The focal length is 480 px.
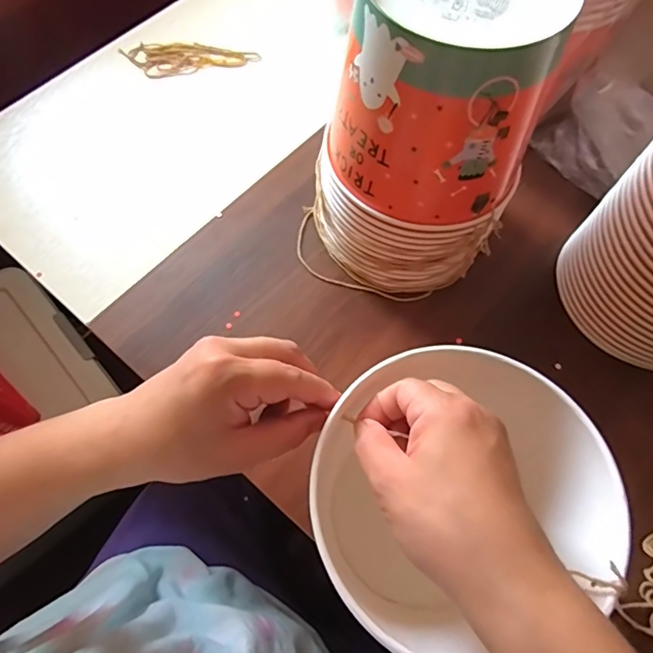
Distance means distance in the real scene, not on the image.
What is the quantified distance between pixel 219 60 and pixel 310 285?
341 millimetres

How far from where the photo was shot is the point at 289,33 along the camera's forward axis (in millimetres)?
690

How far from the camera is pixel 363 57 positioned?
0.30 m

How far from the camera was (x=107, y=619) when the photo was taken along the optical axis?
34.0 centimetres

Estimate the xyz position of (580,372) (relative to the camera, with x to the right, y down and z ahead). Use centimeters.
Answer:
(22.7, 4.1, 43.0)

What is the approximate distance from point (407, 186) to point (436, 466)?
0.706ft

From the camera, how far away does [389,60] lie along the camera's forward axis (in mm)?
287

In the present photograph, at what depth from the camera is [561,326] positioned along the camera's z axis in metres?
0.44

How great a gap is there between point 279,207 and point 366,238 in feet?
0.43

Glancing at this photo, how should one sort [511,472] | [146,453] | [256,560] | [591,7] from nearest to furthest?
[511,472] < [146,453] < [591,7] < [256,560]

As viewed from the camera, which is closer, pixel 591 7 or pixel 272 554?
pixel 591 7

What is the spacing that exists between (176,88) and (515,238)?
428 mm

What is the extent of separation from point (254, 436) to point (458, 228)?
0.772 feet

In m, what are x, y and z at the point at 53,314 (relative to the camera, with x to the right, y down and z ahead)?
(-0.505, -0.021, 0.874)

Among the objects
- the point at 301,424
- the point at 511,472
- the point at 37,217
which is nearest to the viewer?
the point at 511,472

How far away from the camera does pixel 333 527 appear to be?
0.35 metres

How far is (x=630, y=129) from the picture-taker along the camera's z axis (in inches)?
17.32

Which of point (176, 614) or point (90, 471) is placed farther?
point (176, 614)

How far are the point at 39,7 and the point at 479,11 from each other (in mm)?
714

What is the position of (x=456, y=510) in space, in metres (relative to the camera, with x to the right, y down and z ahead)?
(0.053, 0.075, 0.194)

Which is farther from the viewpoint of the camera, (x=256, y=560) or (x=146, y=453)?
(x=256, y=560)

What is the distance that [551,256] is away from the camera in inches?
18.83

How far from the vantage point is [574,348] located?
0.44m
